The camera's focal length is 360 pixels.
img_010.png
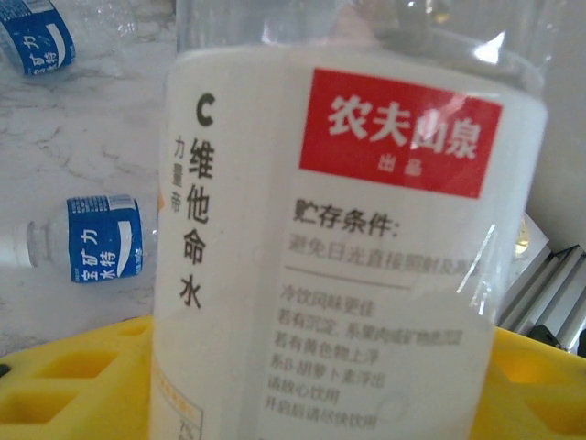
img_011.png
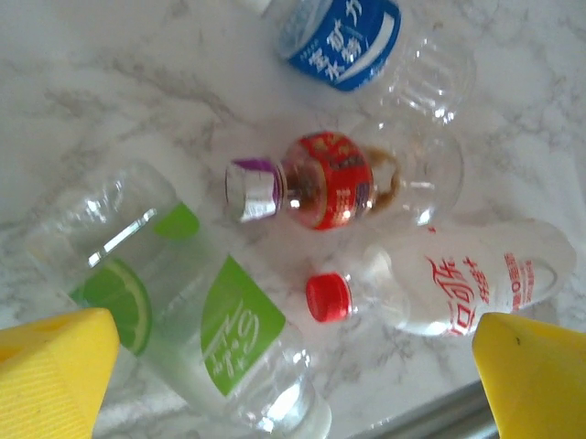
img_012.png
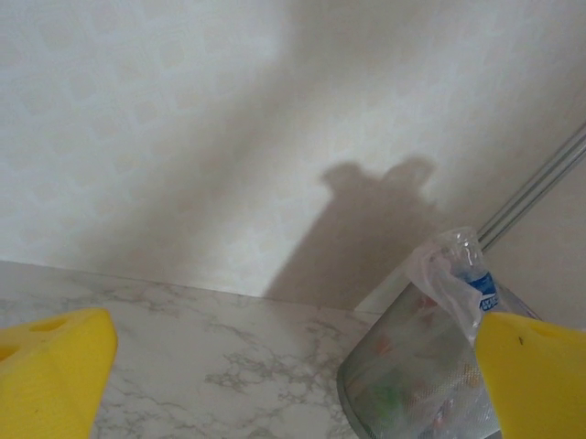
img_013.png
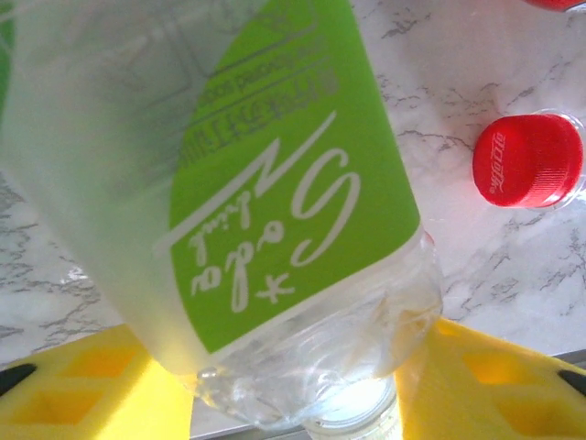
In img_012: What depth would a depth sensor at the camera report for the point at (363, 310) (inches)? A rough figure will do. The point at (363, 310) has a depth from the camera of 34 inches.
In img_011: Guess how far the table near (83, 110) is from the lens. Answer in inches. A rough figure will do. The z-distance from the camera to the table near (83, 110) is 7 inches.
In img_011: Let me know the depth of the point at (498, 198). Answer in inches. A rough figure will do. Measured from the camera, the point at (498, 198) is 13 inches away.
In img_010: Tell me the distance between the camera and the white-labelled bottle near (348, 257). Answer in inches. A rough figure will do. The scene depth at the white-labelled bottle near (348, 257) is 2 inches.
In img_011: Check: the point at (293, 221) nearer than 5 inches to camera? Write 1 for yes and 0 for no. 0
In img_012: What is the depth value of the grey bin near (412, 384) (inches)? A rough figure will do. In camera coordinates, the grey bin near (412, 384) has a depth of 20 inches.
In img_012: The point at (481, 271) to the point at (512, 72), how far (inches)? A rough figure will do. In the real scene, the point at (481, 271) and the point at (512, 72) are separated by 12 inches, point to point.
